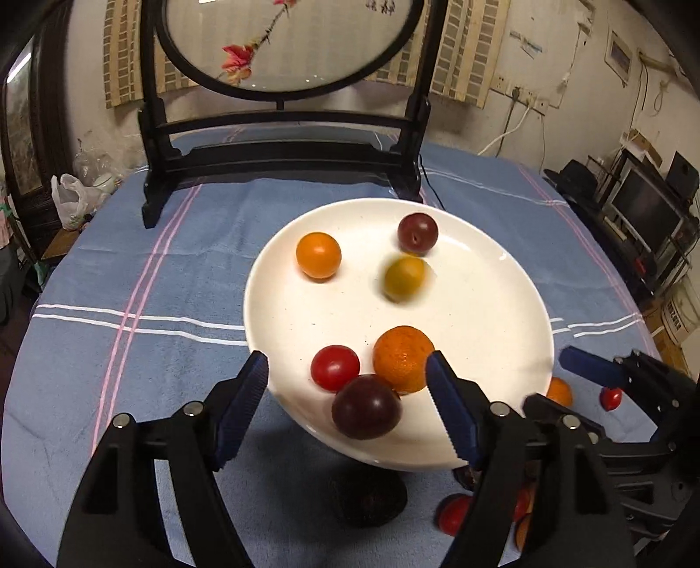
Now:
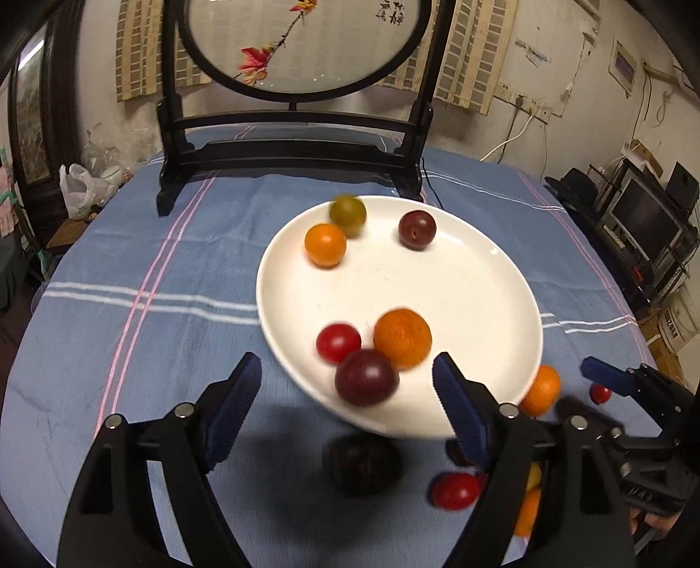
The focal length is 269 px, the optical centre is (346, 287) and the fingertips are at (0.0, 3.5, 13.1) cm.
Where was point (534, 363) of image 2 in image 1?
[545, 374]
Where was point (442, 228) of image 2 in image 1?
[445, 231]
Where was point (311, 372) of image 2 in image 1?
[306, 401]
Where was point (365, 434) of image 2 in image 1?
[366, 468]
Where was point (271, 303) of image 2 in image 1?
[262, 322]
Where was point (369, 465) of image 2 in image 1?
[371, 499]
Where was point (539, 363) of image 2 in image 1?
[551, 373]
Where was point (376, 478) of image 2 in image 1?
[380, 512]
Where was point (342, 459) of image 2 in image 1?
[342, 494]
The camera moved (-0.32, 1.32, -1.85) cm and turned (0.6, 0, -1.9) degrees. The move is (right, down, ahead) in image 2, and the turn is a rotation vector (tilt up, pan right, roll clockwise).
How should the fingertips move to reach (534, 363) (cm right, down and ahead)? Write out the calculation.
Match in image 1: (545, 374)
Lens distortion: too large to triangulate
Estimated depth ≈ 17.1 cm
Right of the camera ≈ 15.1 cm
Down from the camera ≈ 6.1 cm
From the fingertips = (right, down, depth) - fingertips = (15.1, 6.1, 17.1) - (0.0, 3.5, 13.1) = (15.1, 2.6, 4.0) cm
Would closing now pinch that exact spot? no
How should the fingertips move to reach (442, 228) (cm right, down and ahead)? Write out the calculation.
Match in image 1: (445, 231)
Lens distortion: small
Without the rotation = (445, 231) rotated by (-0.6, 0, 1.9) degrees = (447, 237)
Parallax in y = 237 - 228 = 9 px, too small to triangulate
Estimated depth ≈ 29.5 cm
Right of the camera ≈ 11.3 cm
Down from the camera ≈ -6.9 cm
From the fingertips = (right, down, depth) - fingertips = (11.3, -6.9, 29.5) - (0.0, 3.5, 13.1) = (11.3, -10.4, 16.4) cm
Would closing now pinch that exact spot? no
